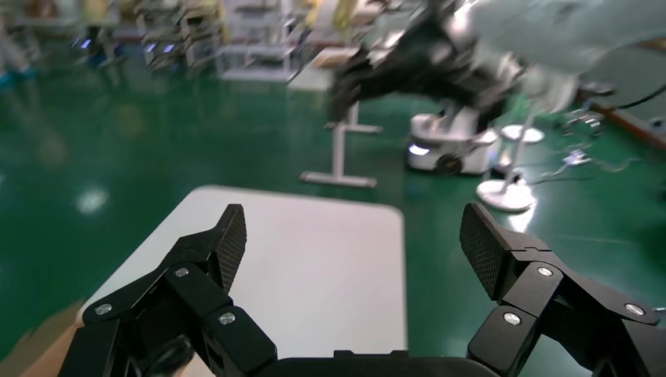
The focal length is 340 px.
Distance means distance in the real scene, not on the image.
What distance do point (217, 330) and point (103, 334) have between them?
0.092 feet

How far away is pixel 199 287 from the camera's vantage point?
0.097m

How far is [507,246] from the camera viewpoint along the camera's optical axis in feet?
0.390

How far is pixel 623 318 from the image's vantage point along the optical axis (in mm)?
87

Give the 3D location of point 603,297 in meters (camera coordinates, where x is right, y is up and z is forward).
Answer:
(0.075, -0.029, 0.094)

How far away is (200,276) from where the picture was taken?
10.2cm

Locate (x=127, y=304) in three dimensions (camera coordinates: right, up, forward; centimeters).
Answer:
(-5.7, -3.1, 9.3)

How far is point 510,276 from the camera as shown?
0.386 feet

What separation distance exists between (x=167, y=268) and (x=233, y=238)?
0.035 metres

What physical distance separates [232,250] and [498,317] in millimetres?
99

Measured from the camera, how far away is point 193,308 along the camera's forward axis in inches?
3.52

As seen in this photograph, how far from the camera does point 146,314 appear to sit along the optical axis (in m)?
0.095

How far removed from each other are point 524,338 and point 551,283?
0.029 meters

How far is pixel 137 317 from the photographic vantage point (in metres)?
0.092

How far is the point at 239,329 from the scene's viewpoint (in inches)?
3.22

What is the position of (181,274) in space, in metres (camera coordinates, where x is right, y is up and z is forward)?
(-0.046, -0.025, 0.103)
